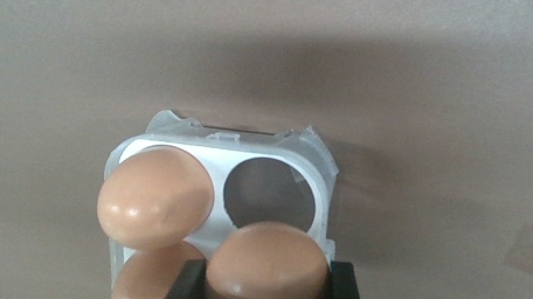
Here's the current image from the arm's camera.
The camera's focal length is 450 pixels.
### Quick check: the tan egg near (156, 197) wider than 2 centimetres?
Yes.

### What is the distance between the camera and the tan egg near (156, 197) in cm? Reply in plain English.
It's 18.0 centimetres away.

